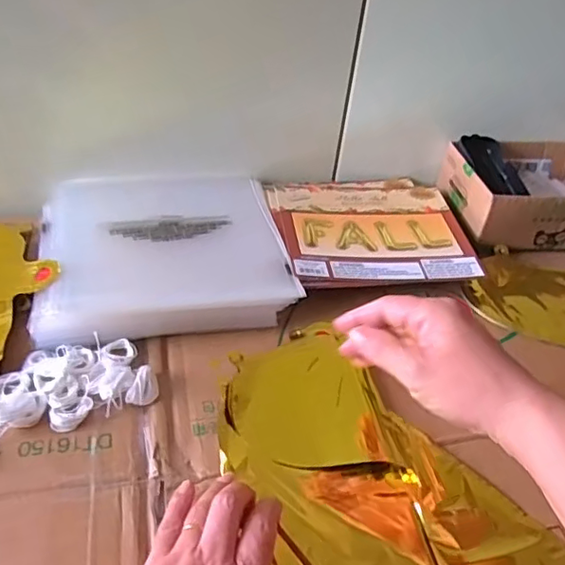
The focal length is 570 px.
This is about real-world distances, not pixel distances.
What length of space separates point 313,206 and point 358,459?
305 millimetres

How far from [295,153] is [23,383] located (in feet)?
1.486

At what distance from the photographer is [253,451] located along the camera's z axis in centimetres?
42.1

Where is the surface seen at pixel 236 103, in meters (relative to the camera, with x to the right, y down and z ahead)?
(-0.061, -0.238, 0.763)

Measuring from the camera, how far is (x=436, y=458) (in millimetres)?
433

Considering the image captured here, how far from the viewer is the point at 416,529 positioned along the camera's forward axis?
0.390 m

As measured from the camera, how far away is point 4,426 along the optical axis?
0.416 meters

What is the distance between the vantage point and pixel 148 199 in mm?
608

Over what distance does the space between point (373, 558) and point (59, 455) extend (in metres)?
0.229

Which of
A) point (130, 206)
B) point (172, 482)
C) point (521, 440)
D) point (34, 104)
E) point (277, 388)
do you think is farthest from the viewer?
point (34, 104)

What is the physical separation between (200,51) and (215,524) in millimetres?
603

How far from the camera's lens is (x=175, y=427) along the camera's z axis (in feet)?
1.436

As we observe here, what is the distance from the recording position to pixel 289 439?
431 mm

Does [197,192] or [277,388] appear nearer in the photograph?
[277,388]

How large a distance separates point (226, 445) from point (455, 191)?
41.7 centimetres

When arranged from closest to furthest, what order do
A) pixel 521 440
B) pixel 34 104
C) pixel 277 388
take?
pixel 521 440
pixel 277 388
pixel 34 104

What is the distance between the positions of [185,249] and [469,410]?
316 mm

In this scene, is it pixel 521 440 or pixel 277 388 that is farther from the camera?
pixel 277 388

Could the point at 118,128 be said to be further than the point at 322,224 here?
Yes

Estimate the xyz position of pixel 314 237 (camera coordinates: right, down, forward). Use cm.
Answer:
(3.3, -4.6, 59.0)

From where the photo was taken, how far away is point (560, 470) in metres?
0.302

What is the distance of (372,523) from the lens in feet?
1.281

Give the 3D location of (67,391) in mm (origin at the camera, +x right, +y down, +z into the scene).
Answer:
(-164, 84, 438)
